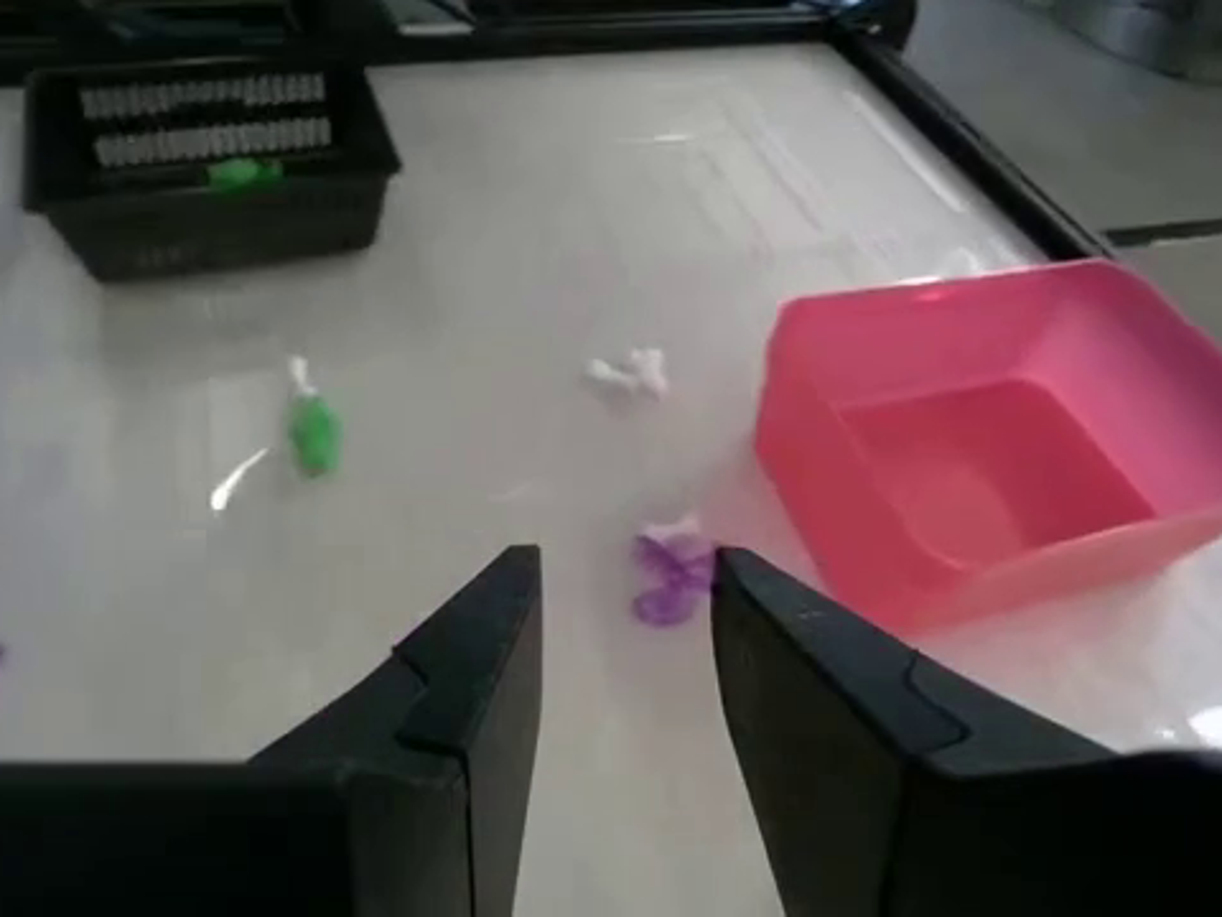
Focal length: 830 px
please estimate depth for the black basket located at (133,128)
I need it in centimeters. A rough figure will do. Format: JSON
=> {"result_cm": 42}
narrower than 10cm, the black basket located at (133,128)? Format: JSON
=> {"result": false}
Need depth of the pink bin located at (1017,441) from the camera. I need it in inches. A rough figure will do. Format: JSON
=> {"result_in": 15}
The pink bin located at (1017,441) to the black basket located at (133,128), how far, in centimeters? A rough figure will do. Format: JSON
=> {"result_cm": 46}
